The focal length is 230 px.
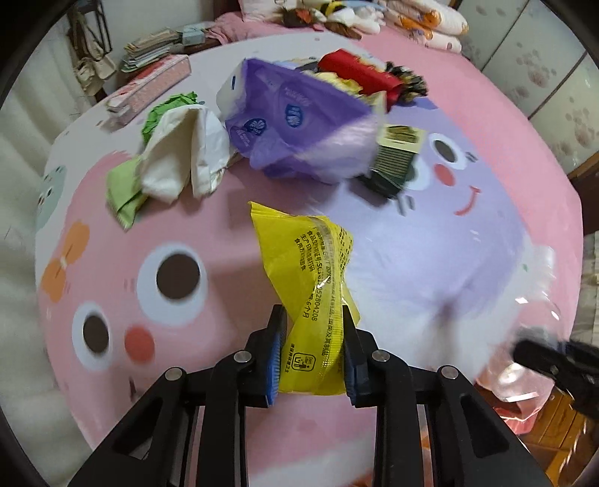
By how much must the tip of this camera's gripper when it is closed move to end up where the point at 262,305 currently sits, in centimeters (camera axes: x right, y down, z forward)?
(-3.2, -0.1, 2.5)

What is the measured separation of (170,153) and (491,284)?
0.316m

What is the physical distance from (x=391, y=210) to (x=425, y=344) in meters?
0.113

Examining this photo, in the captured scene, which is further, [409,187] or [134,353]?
[409,187]

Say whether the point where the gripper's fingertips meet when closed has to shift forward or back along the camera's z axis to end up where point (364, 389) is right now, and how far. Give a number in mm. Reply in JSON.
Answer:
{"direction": "back", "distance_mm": 68}

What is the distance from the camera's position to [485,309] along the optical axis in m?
0.165

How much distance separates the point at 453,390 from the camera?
0.163 ft

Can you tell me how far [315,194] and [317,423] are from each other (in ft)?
0.579

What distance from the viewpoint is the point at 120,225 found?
6.41 inches

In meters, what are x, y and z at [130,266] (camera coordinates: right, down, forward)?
(-0.152, 0.009, 0.154)

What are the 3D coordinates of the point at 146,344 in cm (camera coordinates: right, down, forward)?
(-12.8, 6.9, 13.8)

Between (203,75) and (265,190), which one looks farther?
(203,75)

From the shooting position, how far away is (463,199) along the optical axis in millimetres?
196

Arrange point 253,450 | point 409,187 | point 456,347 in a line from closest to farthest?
1. point 253,450
2. point 456,347
3. point 409,187

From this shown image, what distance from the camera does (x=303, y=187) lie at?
0.184 meters

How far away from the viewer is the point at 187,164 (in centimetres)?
17.0

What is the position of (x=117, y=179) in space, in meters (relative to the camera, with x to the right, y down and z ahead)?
(-0.189, -0.075, 0.161)

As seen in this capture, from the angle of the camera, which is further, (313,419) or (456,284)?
(456,284)

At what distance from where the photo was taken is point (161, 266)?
0.157m

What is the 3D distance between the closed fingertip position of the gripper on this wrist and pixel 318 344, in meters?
0.046

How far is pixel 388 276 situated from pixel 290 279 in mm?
98

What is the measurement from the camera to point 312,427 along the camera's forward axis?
0.435 ft

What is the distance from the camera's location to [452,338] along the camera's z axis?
157mm

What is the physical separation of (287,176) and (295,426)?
19.4 cm

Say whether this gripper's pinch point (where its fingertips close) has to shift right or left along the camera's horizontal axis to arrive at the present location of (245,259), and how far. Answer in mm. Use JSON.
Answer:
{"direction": "left", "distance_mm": 46}

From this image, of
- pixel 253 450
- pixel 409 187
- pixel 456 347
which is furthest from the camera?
pixel 409 187
